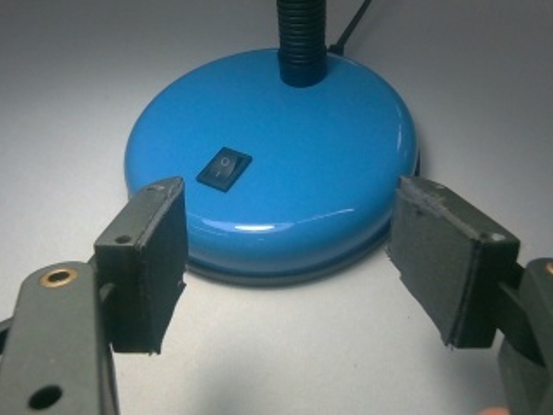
distance from the spot at (211, 151) to the black switch near (225, 166) is roughly 0.5 inches
The distance between the lens and the spot at (515, 161) is 7.1 inches.
The straight-line distance between the spot at (515, 161) and the spot at (415, 159) is 2.2 inches.
For the spot at (436, 277) versus the spot at (44, 222), the deeper object is the spot at (44, 222).
The black switch near (225, 166) appears at a camera distance of 6.2 inches.
The z-distance from the camera to the spot at (415, 159) is 6.5 inches.
The z-distance from the camera to the spot at (211, 151) is 6.5 inches.
Along the camera's viewing axis, the spot at (389, 142) is 6.4 inches out.
